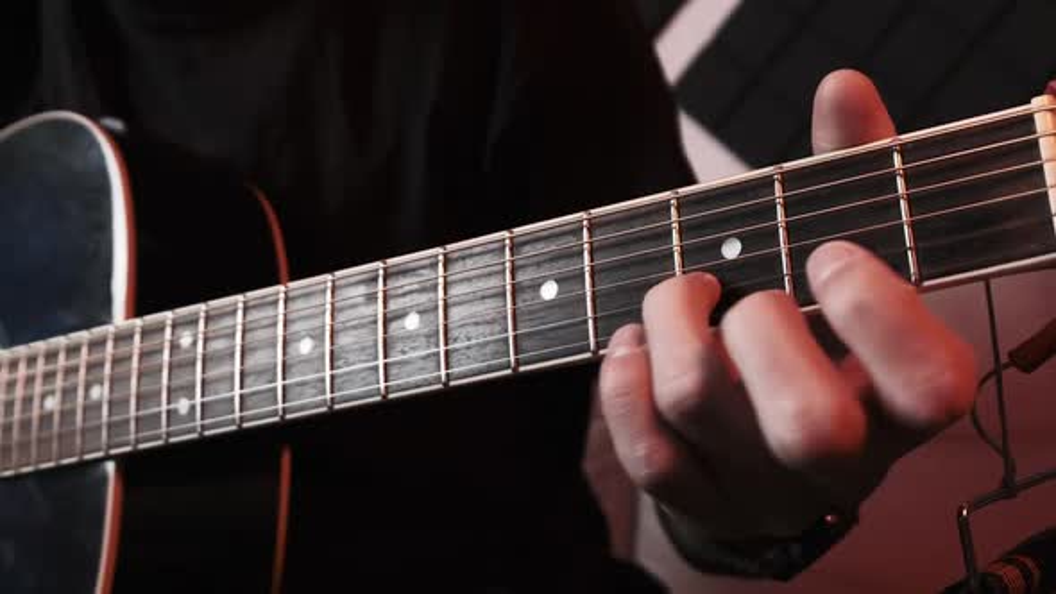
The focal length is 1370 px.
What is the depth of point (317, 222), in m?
0.58
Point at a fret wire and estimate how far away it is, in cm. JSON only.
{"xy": [906, 213], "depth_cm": 36.9}
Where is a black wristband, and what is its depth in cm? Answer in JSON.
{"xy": [759, 548], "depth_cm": 43.0}
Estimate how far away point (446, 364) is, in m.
0.44
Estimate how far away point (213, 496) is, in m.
0.52
